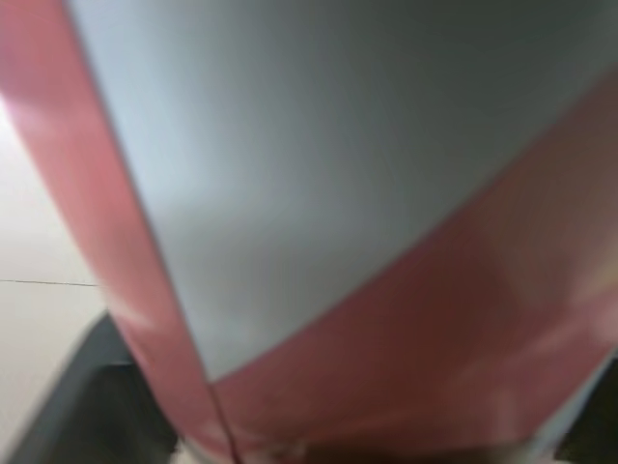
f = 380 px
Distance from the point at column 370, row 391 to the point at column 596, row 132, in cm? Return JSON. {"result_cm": 4.8}
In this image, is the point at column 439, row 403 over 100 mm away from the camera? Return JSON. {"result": false}
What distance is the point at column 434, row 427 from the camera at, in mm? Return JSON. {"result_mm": 65}
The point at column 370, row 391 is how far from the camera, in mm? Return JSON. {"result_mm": 62}
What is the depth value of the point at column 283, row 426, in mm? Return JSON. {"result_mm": 66}
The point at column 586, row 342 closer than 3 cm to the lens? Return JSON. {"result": false}
